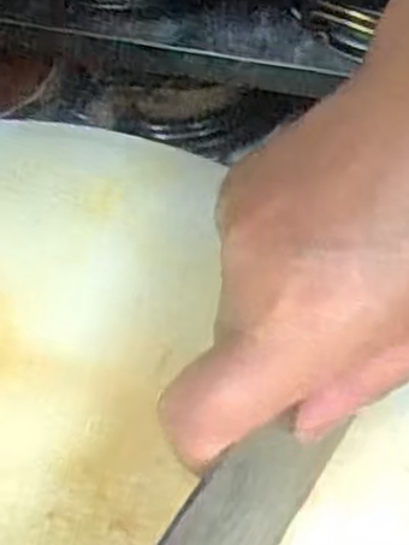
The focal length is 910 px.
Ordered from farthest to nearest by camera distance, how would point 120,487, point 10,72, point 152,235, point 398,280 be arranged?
point 10,72 → point 152,235 → point 120,487 → point 398,280

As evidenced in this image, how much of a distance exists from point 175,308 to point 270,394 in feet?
0.432

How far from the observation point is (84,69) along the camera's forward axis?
102.5 centimetres

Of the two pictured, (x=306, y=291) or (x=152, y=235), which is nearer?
(x=306, y=291)

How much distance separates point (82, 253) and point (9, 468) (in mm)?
84

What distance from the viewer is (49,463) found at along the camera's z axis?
334mm

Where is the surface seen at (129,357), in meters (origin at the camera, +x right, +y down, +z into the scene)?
(-0.027, 0.030, 0.345)

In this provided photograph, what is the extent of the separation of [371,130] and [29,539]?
0.608 feet

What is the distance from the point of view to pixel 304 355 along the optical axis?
221 millimetres

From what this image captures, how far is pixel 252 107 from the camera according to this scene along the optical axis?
1.059 metres

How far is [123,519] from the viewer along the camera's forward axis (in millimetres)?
322

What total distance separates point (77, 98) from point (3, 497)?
0.776m

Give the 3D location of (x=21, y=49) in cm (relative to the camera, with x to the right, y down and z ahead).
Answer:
(-20.3, -24.7, 100.9)

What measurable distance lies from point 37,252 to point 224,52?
1.832 feet

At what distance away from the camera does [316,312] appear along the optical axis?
220 mm

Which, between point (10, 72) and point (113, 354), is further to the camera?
point (10, 72)

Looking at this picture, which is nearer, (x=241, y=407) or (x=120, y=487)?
(x=241, y=407)

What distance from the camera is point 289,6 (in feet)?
2.534

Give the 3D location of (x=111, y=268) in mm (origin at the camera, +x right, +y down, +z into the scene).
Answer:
(-36, -2, 364)

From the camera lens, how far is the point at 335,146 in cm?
22.9

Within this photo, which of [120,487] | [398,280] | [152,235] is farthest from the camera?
[152,235]

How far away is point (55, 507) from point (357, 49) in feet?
1.936

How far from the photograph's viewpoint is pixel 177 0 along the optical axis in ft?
2.763
